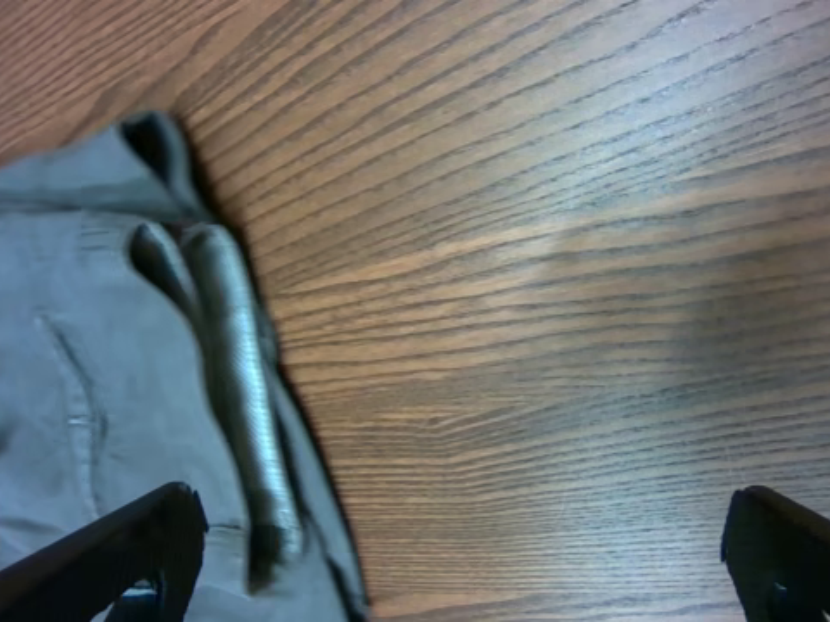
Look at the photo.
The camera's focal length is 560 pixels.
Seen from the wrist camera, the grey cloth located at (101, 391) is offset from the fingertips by 0.193 m left.
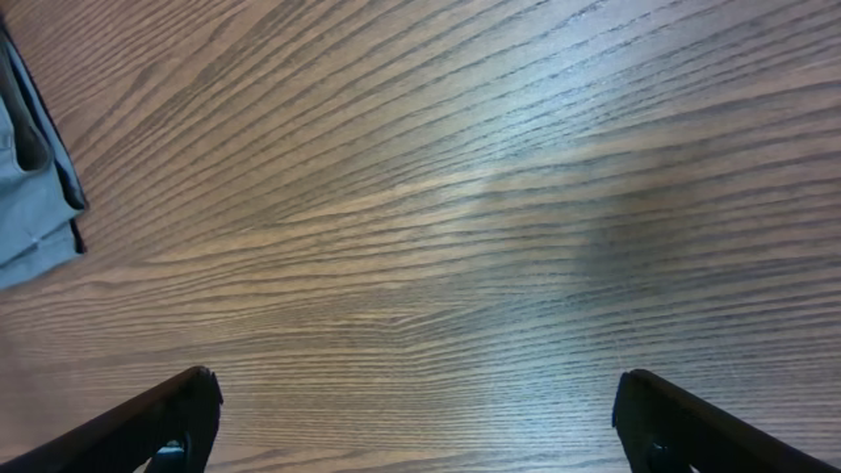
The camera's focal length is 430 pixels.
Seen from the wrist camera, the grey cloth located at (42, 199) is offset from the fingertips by 0.310 m left.
